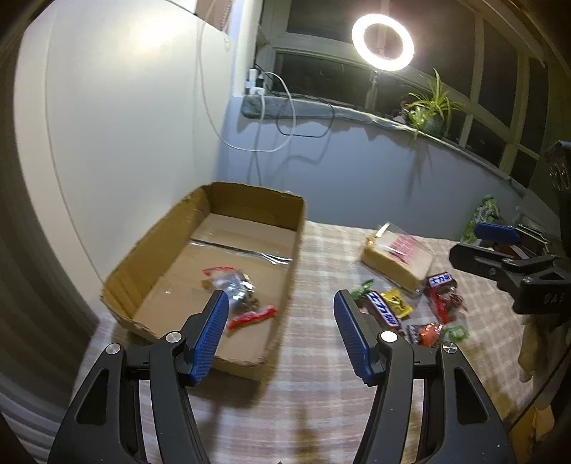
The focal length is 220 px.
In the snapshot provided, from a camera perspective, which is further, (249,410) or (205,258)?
(205,258)

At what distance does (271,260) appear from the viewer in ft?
0.975

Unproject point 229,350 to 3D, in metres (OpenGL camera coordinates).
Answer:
(-0.051, -0.110, -0.189)

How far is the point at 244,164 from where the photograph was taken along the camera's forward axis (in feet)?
2.436

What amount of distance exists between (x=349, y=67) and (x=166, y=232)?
1.478 m

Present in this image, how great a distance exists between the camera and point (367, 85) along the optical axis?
1116mm

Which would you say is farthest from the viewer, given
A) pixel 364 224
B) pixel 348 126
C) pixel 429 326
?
pixel 364 224

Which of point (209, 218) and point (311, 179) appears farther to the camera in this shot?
point (311, 179)

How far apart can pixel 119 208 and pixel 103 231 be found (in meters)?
0.041

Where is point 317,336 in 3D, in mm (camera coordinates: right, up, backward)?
(38, -107, -219)

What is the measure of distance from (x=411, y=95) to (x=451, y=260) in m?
0.934

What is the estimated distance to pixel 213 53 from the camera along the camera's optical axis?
1.232 ft

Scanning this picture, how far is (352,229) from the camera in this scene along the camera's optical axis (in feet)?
1.292

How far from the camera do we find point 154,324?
19.4cm

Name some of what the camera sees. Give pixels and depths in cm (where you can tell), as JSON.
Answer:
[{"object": "cardboard box", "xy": [250, 200], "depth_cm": 35.1}, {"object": "counter", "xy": [314, 386], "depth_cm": 17.1}, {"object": "clear-and-red snack packet", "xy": [232, 282]}]

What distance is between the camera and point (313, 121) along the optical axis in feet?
2.092

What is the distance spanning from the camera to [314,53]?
3.291 feet

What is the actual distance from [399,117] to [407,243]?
124.2 cm
